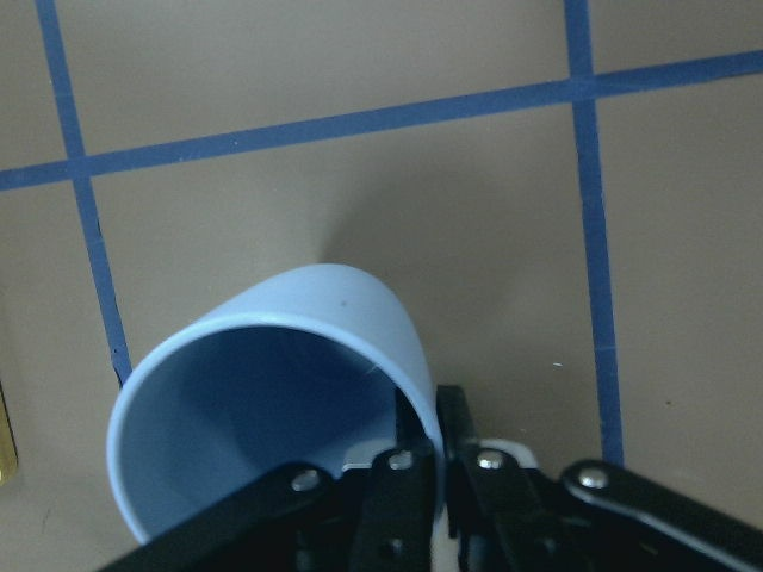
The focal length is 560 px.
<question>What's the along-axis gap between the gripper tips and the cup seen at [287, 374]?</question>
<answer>Around 0.072 m.</answer>
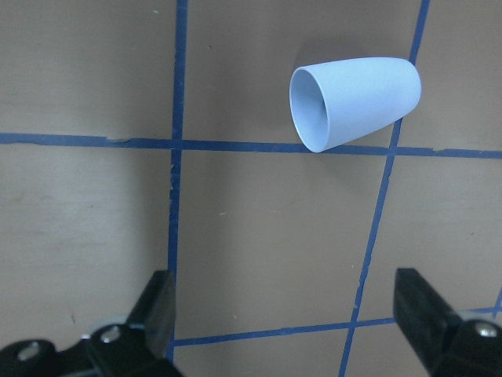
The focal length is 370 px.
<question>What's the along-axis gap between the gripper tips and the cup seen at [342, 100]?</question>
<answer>Around 0.165 m.</answer>
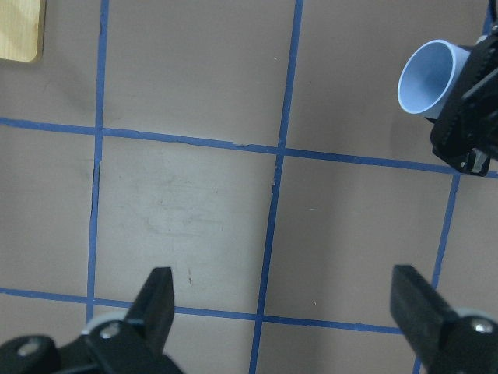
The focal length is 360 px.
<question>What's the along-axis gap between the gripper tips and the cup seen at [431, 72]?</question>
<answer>Around 0.261 m.</answer>
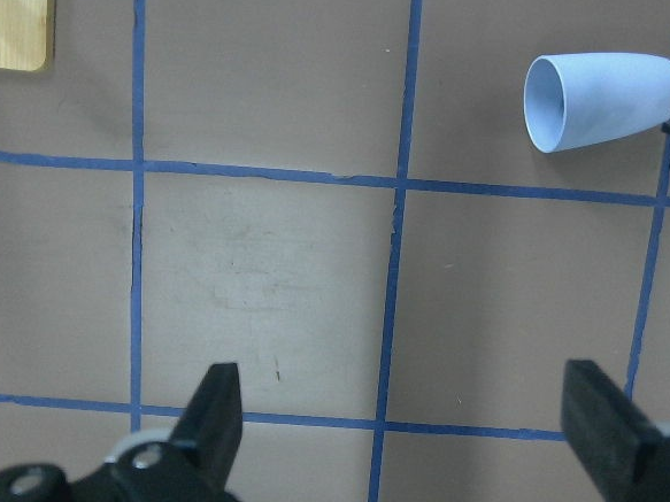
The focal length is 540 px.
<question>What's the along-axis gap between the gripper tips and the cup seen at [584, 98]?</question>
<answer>Around 0.268 m.</answer>
